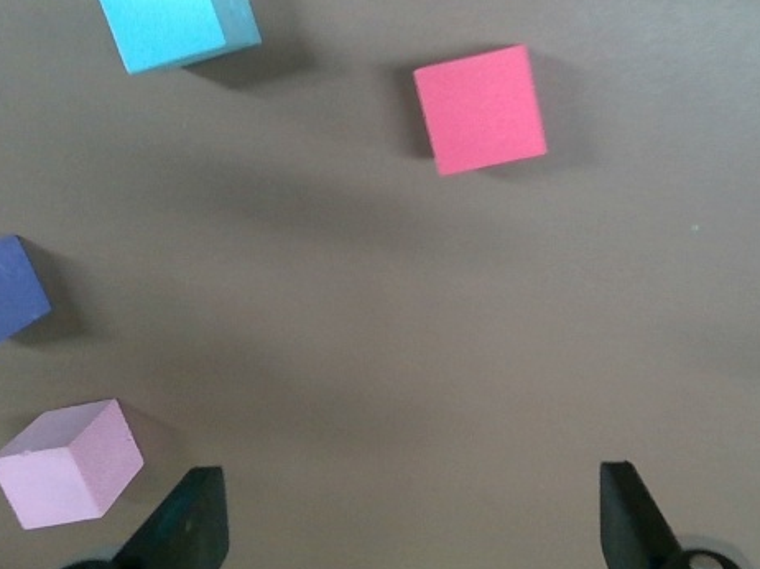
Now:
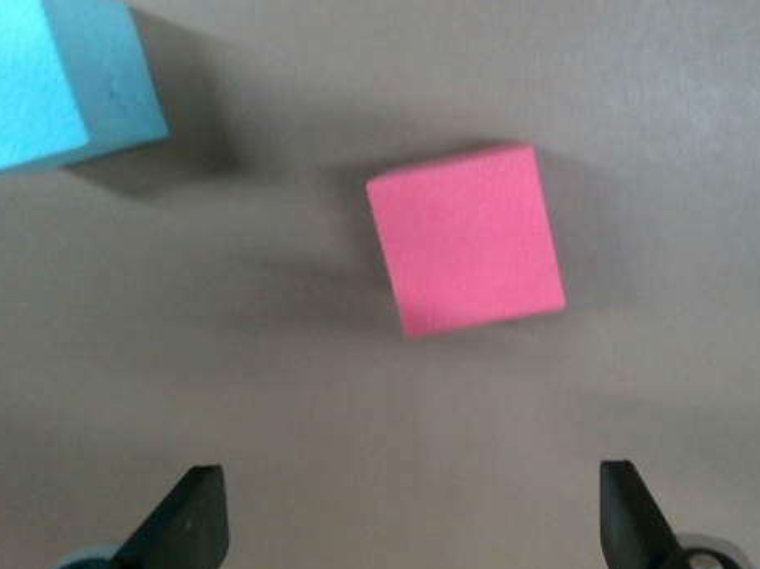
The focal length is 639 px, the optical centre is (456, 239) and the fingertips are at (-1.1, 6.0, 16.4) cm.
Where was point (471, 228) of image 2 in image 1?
[483, 103]
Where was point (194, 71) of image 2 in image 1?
out of view
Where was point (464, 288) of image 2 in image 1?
[479, 142]
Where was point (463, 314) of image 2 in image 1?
[478, 159]
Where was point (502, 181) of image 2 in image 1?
[504, 72]
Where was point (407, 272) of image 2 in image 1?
[441, 130]
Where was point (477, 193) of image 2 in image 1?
[487, 80]
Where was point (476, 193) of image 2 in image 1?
[486, 80]
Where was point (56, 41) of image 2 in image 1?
out of view
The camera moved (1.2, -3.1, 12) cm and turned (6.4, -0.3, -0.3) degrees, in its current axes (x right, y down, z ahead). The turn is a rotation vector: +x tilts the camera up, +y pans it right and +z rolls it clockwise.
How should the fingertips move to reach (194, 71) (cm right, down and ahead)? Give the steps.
In image 1: out of view, so can't triangulate
Estimated depth ≈ 27.8 cm
Right of the camera = (x − centre x) × depth ÷ focal length = (194 − 456) × 27.8 ÷ 639 = -11.4 cm
Down from the camera = (y − centre y) × depth ÷ focal length = (71 − 239) × 27.8 ÷ 639 = -7.3 cm
Offset = (right, down, depth) − fingertips = (-11.4, -7.3, 27.8) − (-1.1, 6.0, 16.4) = (-10.3, -13.3, 11.4) cm
Would the fingertips close on that exact spot? no
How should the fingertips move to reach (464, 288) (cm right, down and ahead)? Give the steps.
In image 1: (479, 142)
Lens distortion: small
With the camera's turn undone = (479, 142) rotated by (-6.4, 0.3, 0.3) degrees = (482, 214)
Parallax in y = 214 − 288 = -74 px
Pixels from centre = 214 − 239 = -25 px
Depth = (focal length × move down − pixels from centre × move ahead) ÷ parallax = (639 × (-3.1) − (-25) × 12) ÷ (-74) = (-1980.9 − (-300)) ÷ (-74) = -1680.9 ÷ (-74) = 22.7 cm
Right of the camera = (x − centre x) × depth ÷ focal length = (464 − 456) × 22.7 ÷ 639 = 0.3 cm
Down from the camera = (y − centre y) × depth ÷ focal length = (288 − 239) × 22.7 ÷ 639 = 1.7 cm
Offset = (right, down, depth) − fingertips = (0.3, 1.7, 22.7) − (-1.1, 6.0, 16.4) = (1.4, -4.3, 6.3) cm
Would the fingertips close on that exact spot? no
